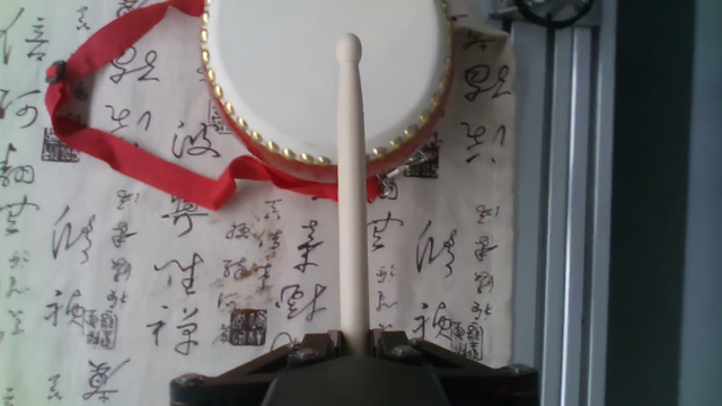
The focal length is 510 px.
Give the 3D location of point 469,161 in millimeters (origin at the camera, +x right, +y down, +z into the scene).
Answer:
(92, -32, 441)

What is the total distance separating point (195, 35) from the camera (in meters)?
0.437

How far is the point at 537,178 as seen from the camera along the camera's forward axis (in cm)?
44.5

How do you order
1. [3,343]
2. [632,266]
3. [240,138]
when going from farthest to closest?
1. [632,266]
2. [3,343]
3. [240,138]

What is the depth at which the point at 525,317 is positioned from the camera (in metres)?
0.441

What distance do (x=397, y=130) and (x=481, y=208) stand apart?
146 mm

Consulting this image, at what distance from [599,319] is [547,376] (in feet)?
0.218

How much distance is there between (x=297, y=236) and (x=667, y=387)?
449 millimetres

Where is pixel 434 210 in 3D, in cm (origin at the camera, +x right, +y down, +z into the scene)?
(6.1, 1.0, 43.8)

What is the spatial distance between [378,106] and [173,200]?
210mm

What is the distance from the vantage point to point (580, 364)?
444 mm

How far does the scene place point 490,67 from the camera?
0.442 m

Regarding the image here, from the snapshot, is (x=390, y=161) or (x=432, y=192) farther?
(x=432, y=192)

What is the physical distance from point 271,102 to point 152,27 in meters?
0.186

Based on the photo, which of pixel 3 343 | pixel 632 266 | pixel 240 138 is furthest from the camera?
pixel 632 266

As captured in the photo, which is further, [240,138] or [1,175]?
[1,175]

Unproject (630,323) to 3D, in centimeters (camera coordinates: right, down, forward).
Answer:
(28.7, 13.5, 55.3)

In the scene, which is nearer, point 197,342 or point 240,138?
point 240,138

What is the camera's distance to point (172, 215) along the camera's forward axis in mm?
432

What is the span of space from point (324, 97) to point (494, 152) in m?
0.183

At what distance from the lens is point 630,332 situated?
1.813 feet

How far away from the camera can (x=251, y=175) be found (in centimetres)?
42.5

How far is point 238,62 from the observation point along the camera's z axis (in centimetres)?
32.2
